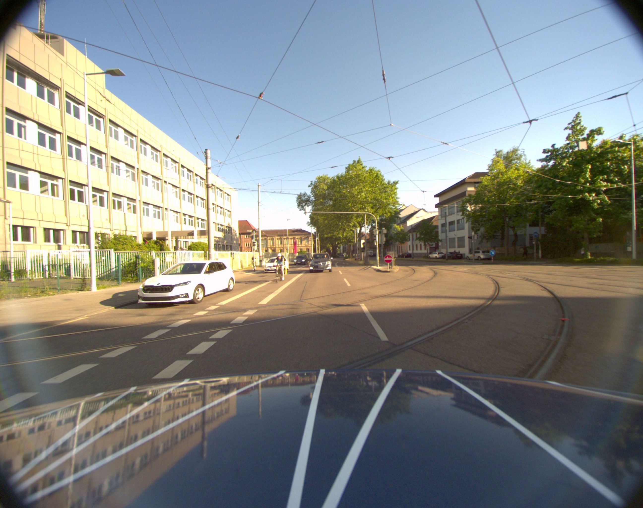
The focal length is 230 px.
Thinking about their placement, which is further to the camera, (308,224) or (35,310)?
(308,224)

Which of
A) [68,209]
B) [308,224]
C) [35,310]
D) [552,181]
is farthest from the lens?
[308,224]

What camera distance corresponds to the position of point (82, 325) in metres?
5.80

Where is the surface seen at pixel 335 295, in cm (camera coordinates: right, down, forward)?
(50, 160, 924)

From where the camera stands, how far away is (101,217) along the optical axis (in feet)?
88.8

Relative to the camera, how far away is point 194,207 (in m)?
46.6

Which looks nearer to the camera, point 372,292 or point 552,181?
point 372,292

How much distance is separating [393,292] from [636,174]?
2877 cm

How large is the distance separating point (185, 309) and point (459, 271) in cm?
1924

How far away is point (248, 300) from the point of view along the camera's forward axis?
851 cm

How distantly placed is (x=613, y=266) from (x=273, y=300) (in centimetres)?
2861

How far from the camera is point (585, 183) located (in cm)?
1949

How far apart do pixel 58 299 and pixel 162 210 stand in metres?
33.6

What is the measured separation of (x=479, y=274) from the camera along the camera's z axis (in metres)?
15.9

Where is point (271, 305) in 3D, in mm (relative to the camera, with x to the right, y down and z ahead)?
(-1688, 1623, 7424)

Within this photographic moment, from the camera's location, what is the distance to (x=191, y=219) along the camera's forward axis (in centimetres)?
4570

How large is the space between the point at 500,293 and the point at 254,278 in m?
14.3

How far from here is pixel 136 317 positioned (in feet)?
21.1

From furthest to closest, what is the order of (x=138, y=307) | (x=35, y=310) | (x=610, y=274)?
(x=610, y=274) > (x=35, y=310) > (x=138, y=307)

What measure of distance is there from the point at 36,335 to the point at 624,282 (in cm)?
2149

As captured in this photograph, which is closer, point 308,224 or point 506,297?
point 506,297

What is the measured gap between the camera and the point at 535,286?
10.3 m

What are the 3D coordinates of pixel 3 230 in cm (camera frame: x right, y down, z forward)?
(-2635, -219, 1861)
